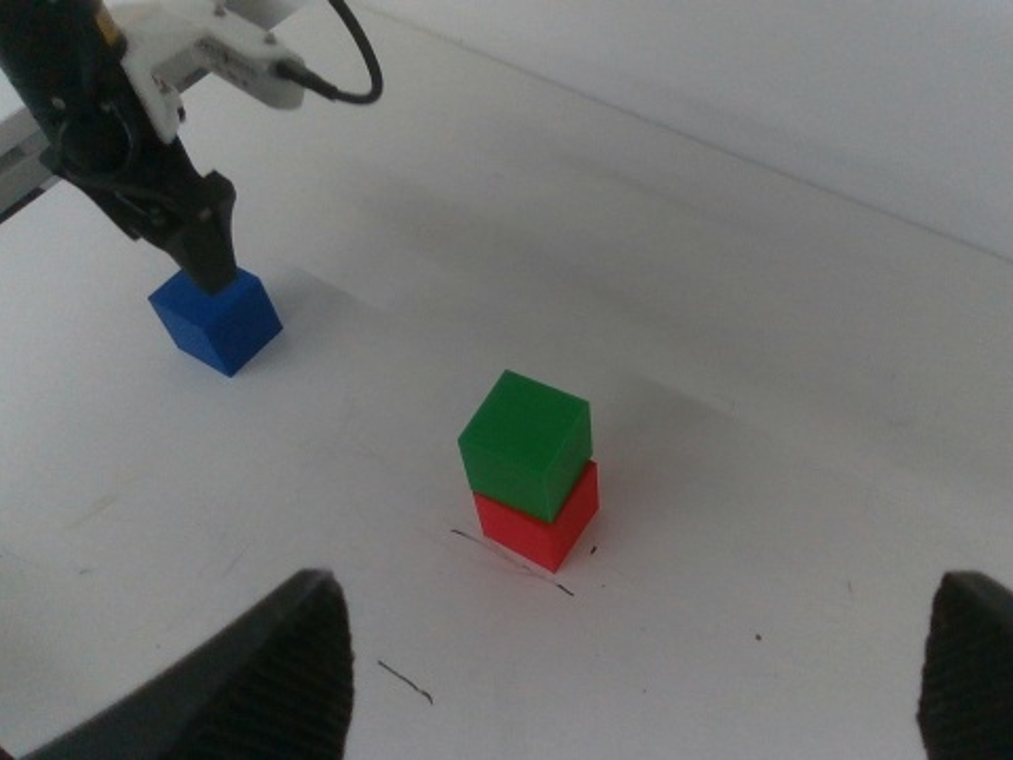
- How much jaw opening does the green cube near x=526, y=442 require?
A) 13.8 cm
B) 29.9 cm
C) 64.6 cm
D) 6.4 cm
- D
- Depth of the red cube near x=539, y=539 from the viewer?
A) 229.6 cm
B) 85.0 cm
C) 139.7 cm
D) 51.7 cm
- D
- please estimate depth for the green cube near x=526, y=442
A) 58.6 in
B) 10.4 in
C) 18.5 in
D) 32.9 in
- C
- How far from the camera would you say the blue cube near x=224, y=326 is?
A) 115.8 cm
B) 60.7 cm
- B
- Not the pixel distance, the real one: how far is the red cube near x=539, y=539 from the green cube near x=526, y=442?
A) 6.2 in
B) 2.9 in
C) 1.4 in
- B
